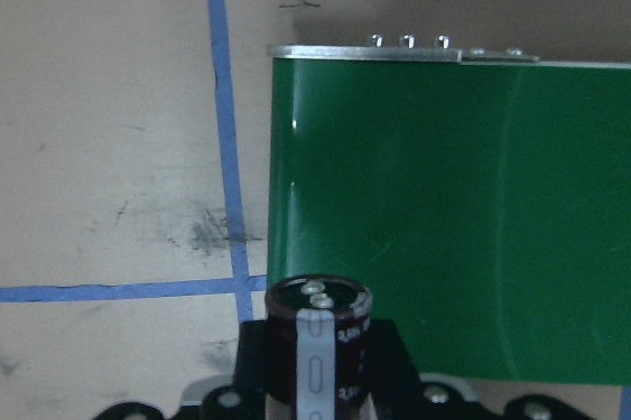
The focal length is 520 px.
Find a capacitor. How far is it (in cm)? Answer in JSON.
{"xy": [317, 350], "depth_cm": 13.5}
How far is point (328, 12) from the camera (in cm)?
28.7
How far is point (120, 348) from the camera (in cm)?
34.3
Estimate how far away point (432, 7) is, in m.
0.283
